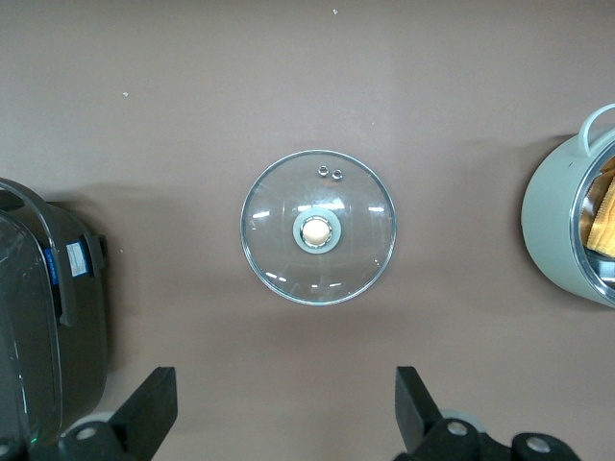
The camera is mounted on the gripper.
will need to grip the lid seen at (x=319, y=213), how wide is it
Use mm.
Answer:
235
